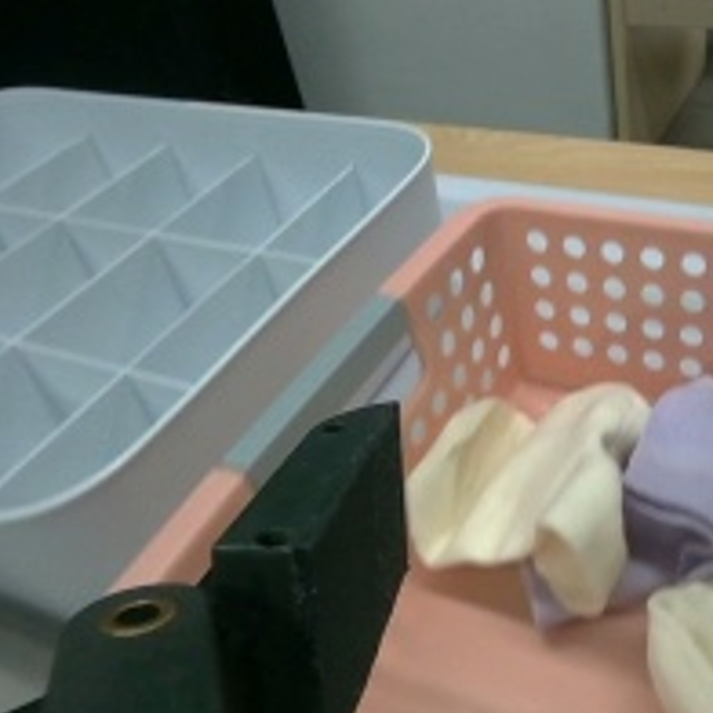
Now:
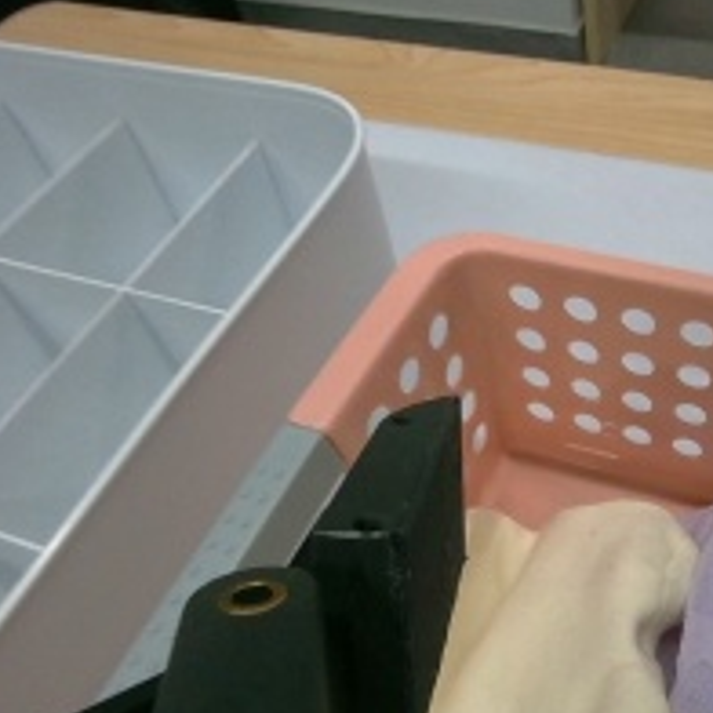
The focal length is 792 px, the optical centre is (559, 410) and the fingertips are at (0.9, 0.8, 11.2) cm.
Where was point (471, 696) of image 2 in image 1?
[489, 500]
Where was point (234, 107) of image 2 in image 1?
[340, 143]
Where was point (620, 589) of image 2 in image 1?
[593, 419]
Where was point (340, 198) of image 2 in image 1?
[412, 185]
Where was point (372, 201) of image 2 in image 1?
[434, 197]
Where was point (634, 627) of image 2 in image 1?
[601, 437]
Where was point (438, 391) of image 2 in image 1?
[474, 304]
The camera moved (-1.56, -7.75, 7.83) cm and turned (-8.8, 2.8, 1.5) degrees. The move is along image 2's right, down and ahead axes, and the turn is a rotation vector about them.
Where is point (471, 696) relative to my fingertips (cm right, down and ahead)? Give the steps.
Same point in image 1: (489, 500)
Lens distortion: small
With the camera's turn undone = (489, 500) rotated by (8.8, -2.8, -1.5) degrees = (451, 380)
Shift in y = 380 − 696 = -316 px
Pixels from centre = 380 − 410 = -30 px
Depth = (focal length × move down − pixels from centre × move ahead) / shift = (792 × (-7.75) − (-30) × 7.83) / (-316) = (-6138 − (-234.9)) / (-316) = -5903.1 / (-316) = 18.7 cm
Right of the camera = (x − centre x) × depth / focal length = (471 − 559) × 18.7 / 792 = -2.1 cm
Down from the camera = (y − centre y) × depth / focal length = (696 − 410) × 18.7 / 792 = 6.8 cm
Offset = (right, down, depth) − fingertips = (-2.1, 6.8, 18.7) − (0.9, 0.8, 11.2) = (-3.0, 6.0, 7.5) cm
Would the fingertips close on that exact spot? no
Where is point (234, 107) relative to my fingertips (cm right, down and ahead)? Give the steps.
Same point in image 1: (340, 143)
Lens distortion: small
With the camera's turn undone = (340, 143) rotated by (8.8, -2.8, -1.5) degrees = (272, 0)
Shift in y = 0 − 107 = -107 px
Pixels from centre = 0 − 410 = -410 px
Depth = (focal length × move down − pixels from centre × move ahead) / shift = (792 × (-7.75) − (-410) × 7.83) / (-107) = (-6138 − (-3210.3)) / (-107) = -2927.7 / (-107) = 27.4 cm
Right of the camera = (x − centre x) × depth / focal length = (234 − 559) × 27.4 / 792 = -11.2 cm
Down from the camera = (y − centre y) × depth / focal length = (107 − 410) × 27.4 / 792 = -10.5 cm
Offset = (right, down, depth) − fingertips = (-11.2, -10.5, 27.4) − (0.9, 0.8, 11.2) = (-12.1, -11.3, 16.2) cm
Would the fingertips close on that exact spot? no
